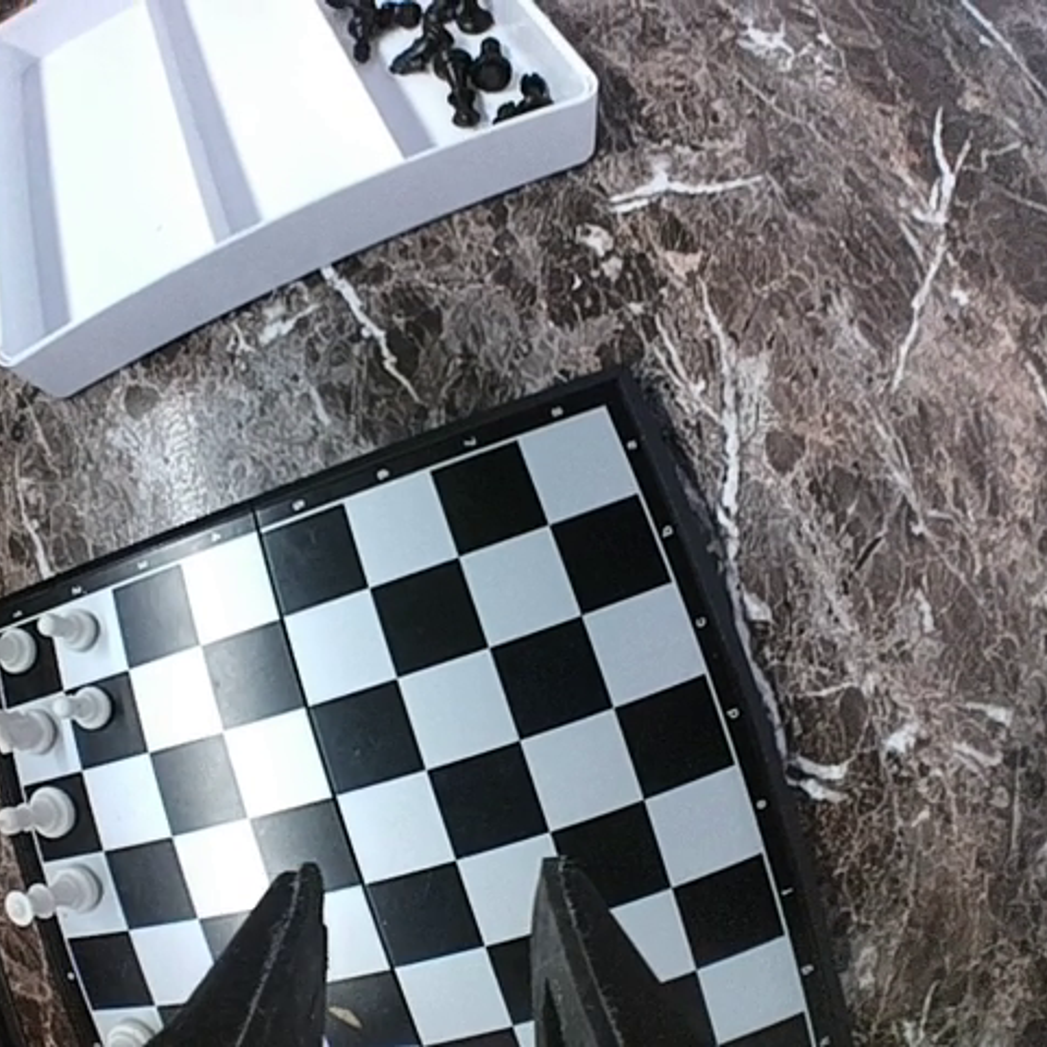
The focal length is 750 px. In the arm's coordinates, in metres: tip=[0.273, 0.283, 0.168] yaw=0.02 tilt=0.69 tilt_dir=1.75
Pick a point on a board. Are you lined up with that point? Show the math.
Board: pixel (430, 670)
Where the gripper would land if lowered vertically: (491, 788)
Offset right in the image ≈ -0.019 m
Offset up in the image ≈ 0.038 m
Image right, in the arm's axes = (cos(yaw), sin(yaw)) = (cos(0.02), sin(0.02)) = (1.000, 0.020)
Image up, in the arm's axes = (-sin(yaw), cos(yaw)) = (-0.020, 1.000)
Move = offset right × image right + offset up × image up = -0.019 × (1.000, 0.020) + 0.038 × (-0.020, 1.000) = (-0.020, 0.038) m
Target = tip + move = (0.273, 0.283) + (-0.020, 0.038) = (0.253, 0.321) m
Length of the move = √((-0.020)² + 0.038²) = 0.043 m
Lined up (within 0.02 m)? 0.043 ≥ 0.02, so no
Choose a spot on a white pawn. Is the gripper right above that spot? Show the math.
White pawn: pixel (46, 816)
Where the gripper would land if lowered vertically: (491, 788)
Offset right in the image ≈ -0.162 m
Offset up in the image ≈ -0.020 m
Image right, in the arm's axes = (cos(yaw), sin(yaw)) = (cos(0.02), sin(0.02)) = (1.000, 0.020)
Image up, in the arm's axes = (-sin(yaw), cos(yaw)) = (-0.020, 1.000)
Move = offset right × image right + offset up × image up = -0.162 × (1.000, 0.020) + (-0.020) × (-0.020, 1.000) = (-0.162, -0.023) m
Target = tip + move = (0.273, 0.283) + (-0.162, -0.023) = (0.111, 0.260) m
Length of the move = √((-0.162)² + (-0.023)²) = 0.164 m
Lined up (within 0.02 m)? 0.164 ≥ 0.02, so no
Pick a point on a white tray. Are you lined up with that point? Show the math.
White tray: pixel (193, 153)
Where the gripper would land if lowered vertically: (491, 788)
Offset right in the image ≈ -0.125 m
Offset up in the image ≈ 0.264 m
Image right, in the arm's axes = (cos(yaw), sin(yaw)) = (cos(0.02), sin(0.02)) = (1.000, 0.020)
Image up, in the arm's axes = (-sin(yaw), cos(yaw)) = (-0.020, 1.000)
Move = offset right × image right + offset up × image up = -0.125 × (1.000, 0.020) + 0.264 × (-0.020, 1.000) = (-0.130, 0.262) m
Target = tip + move = (0.273, 0.283) + (-0.130, 0.262) = (0.143, 0.545) m
Length of the move = √((-0.130)² + 0.262²) = 0.292 m
Lined up (within 0.02 m)? 0.292 ≥ 0.02, so no
